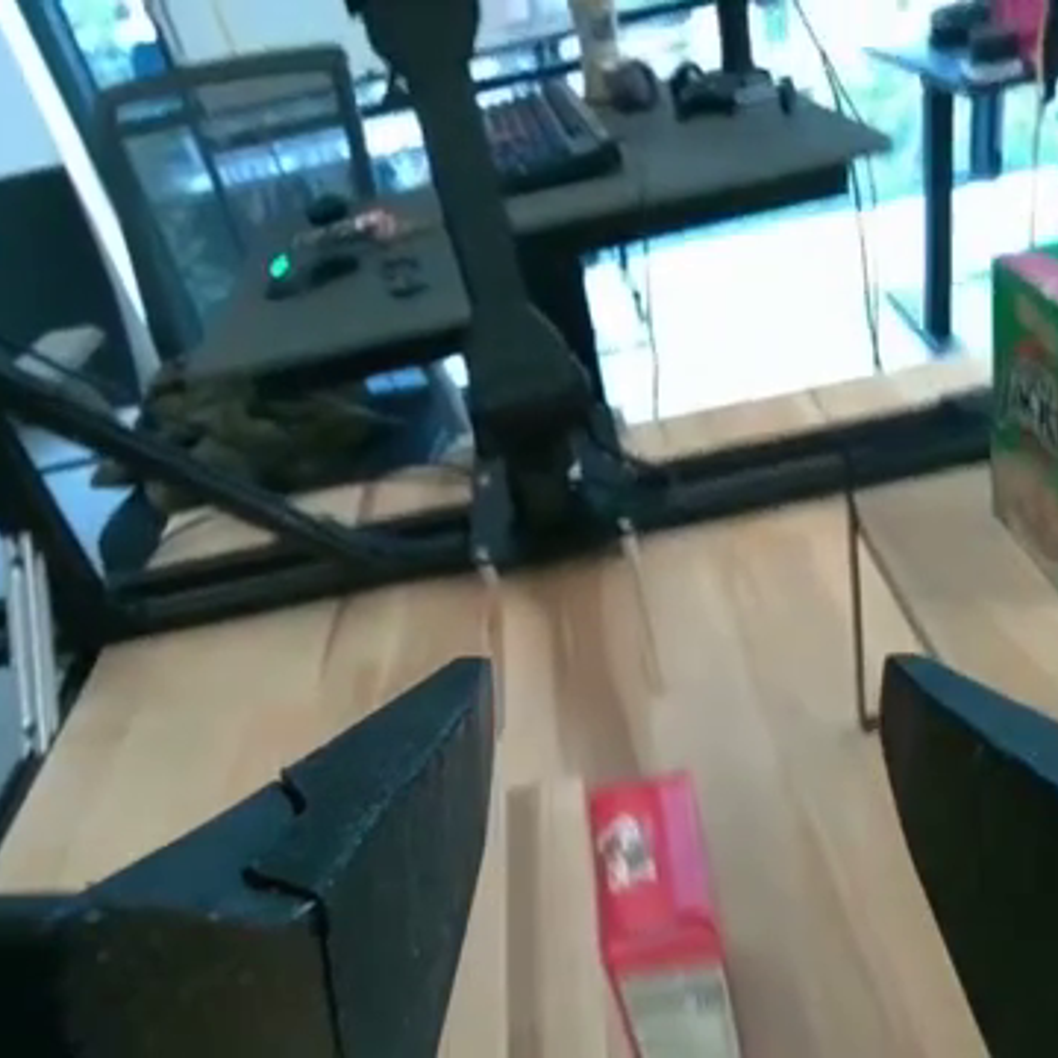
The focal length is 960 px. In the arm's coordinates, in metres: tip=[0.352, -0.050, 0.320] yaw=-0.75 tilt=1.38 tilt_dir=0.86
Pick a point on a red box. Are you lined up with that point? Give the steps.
Red box: pixel (659, 927)
Where the gripper would land, going straight down: below the image
Gap right in the image ≈ -0.029 m
Gap up in the image ≈ 0.119 m
Image right, in the arm's axes = (cos(yaw), sin(yaw)) = (cos(-0.75), sin(-0.75)) = (0.732, -0.682)
Image up, in the arm's axes = (-sin(yaw), cos(yaw)) = (0.682, 0.732)
Move = gap right × image right + gap up × image up = -0.029 × (0.732, -0.682) + 0.119 × (0.682, 0.732) = (0.060, 0.107) m
Target = tip + move = (0.352, -0.050) + (0.060, 0.107) = (0.412, 0.057) m
Distance to move = √(0.060² + 0.107²) = 0.123 m
Lined up (within 0.02 m)? 0.123 ≥ 0.02, so no
